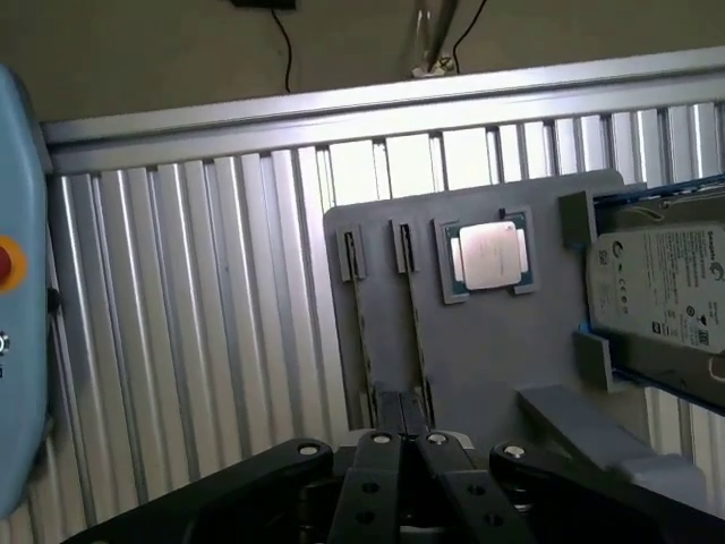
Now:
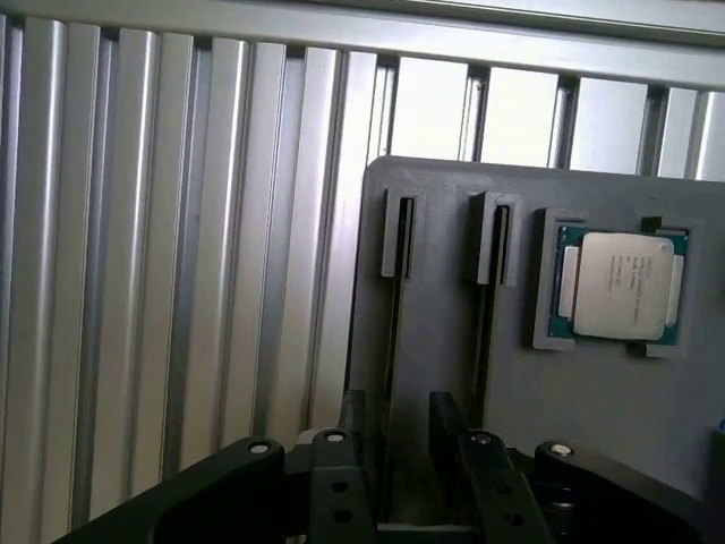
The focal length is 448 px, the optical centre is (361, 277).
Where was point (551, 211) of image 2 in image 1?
[436, 220]
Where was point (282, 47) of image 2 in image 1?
[256, 155]
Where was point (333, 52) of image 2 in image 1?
[288, 151]
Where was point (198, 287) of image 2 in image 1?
[237, 312]
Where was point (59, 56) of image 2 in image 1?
[124, 191]
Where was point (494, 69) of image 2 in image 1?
[387, 138]
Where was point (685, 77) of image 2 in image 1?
[505, 118]
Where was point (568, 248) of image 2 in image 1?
[452, 240]
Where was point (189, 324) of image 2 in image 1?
[236, 336]
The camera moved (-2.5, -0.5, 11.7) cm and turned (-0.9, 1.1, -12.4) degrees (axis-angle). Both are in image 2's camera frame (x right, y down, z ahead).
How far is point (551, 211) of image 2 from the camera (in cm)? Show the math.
Match in image 1: (436, 220)
Lens distortion: small
With the camera's turn undone = (436, 220) rotated by (0.9, -1.1, 12.4) degrees = (439, 230)
Disparity in x = 439 - 551 = -112 px
Pixels from centre = 439 - 361 = 78 px
Depth = (focal length × move right - pixels from centre × move ahead) / disparity = (448 × (-2.5) - 78 × 11.7) / (-112) = (-1120 - 912.6) / (-112) = -2032.6 / (-112) = 18.1 cm
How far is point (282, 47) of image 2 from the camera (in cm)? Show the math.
Match in image 1: (256, 155)
Lens distortion: small
With the camera's turn undone = (256, 155) rotated by (0.9, -1.1, 12.4) degrees = (276, 126)
Disparity in y = 126 - 47 = 79 px
Pixels from centre = 126 - 277 = -151 px
Depth = (focal length × move down - pixels from centre × move ahead) / disparity = (448 × (-0.5) - (-151) × 11.7) / 79 = (-224 - (-1766.7)) / 79 = 1542.7 / 79 = 19.5 cm
